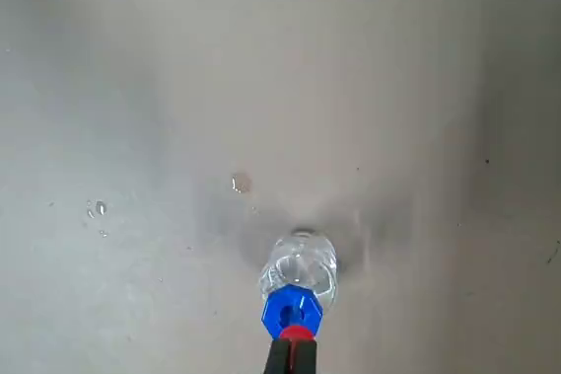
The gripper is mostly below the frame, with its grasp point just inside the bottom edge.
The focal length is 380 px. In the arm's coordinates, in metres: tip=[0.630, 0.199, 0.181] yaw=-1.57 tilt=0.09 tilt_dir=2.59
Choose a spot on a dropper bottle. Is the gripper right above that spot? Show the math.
Dropper bottle: pixel (301, 266)
Where the gripper would land: (308, 293)
Offset right in the image ≈ -0.008 m
Offset up in the image ≈ 0.005 m
Image right, in the arm's axes = (cos(yaw), sin(yaw)) = (cos(-1.57), sin(-1.57)) = (0.001, -1.000)
Image up, in the arm's axes = (-sin(yaw), cos(yaw)) = (1.000, 0.001)
Move = offset right × image right + offset up × image up = -0.008 × (0.001, -1.000) + 0.005 × (1.000, 0.001) = (0.005, 0.008) m
New position = tip + move = (0.630, 0.199) + (0.005, 0.008) = (0.635, 0.207) m
Distance to move = √(0.005² + 0.008²) = 0.009 m
Lined up (within 0.02 m)? 0.009 < 0.02, so yes
